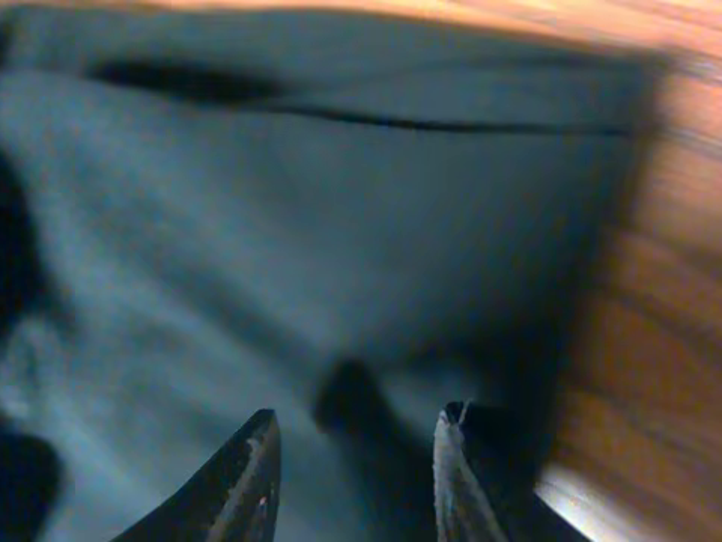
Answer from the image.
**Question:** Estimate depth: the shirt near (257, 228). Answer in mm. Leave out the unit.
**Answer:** 125

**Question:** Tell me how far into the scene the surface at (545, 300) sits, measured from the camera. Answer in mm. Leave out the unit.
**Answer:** 97

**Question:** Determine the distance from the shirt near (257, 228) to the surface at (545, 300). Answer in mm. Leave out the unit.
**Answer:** 71

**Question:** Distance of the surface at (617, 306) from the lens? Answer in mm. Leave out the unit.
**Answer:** 91

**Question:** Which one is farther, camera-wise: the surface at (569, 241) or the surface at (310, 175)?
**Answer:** surface at (310, 175)

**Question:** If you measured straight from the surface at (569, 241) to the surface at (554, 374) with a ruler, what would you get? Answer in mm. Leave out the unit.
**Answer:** 26

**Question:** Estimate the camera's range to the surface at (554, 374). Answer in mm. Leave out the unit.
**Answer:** 97

